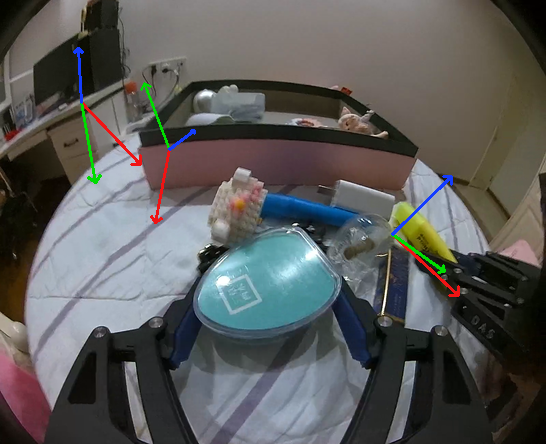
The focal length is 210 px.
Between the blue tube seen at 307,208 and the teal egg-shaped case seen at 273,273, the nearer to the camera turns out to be the teal egg-shaped case.
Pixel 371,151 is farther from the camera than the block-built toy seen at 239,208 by 6.9 cm.
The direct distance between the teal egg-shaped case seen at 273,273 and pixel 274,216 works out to 6.4 cm.
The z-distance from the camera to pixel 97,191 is 16.4 cm.
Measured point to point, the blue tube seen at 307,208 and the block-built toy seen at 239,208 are 6.3 cm apart.
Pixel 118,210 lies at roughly 15.0 cm from the camera.
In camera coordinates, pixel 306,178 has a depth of 18.8 cm.
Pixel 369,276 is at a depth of 13.1 cm.
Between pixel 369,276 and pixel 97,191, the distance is 26.0 cm.
